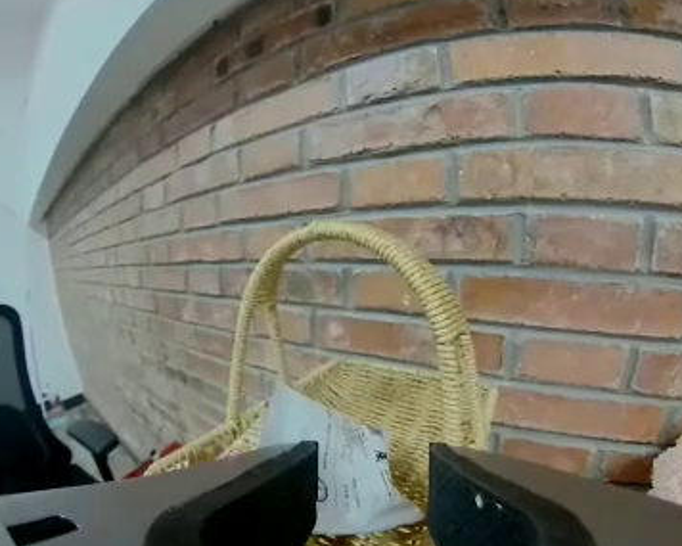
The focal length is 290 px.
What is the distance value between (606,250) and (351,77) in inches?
12.49

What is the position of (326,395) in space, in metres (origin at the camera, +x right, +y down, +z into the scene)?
(-0.014, 0.110, 0.245)

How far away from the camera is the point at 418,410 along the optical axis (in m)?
0.211

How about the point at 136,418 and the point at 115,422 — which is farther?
the point at 115,422

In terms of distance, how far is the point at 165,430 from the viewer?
0.784 meters

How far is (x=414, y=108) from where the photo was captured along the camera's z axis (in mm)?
274

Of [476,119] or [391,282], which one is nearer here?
[476,119]

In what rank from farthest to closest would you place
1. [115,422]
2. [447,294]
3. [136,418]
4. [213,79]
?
[115,422]
[136,418]
[213,79]
[447,294]

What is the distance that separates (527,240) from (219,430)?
0.296 metres

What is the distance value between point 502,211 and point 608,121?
0.426 ft

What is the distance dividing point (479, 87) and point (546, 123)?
0.072 m

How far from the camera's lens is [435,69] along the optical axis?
0.841ft

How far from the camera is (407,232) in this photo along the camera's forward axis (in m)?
0.297

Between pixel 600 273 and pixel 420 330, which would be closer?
pixel 600 273

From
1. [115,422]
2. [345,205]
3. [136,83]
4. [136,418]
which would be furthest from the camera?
[115,422]

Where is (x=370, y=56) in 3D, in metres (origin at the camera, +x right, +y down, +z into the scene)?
(0.029, -0.245, 0.290)

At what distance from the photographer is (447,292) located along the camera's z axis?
0.114 meters

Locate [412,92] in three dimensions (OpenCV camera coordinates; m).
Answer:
(0.071, -0.188, 0.272)

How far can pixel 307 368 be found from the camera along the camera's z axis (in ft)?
1.306

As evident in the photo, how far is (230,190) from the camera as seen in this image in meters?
0.433

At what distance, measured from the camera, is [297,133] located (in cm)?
35.4

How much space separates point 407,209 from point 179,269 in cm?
47.1

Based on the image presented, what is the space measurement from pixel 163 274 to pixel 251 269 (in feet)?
0.983
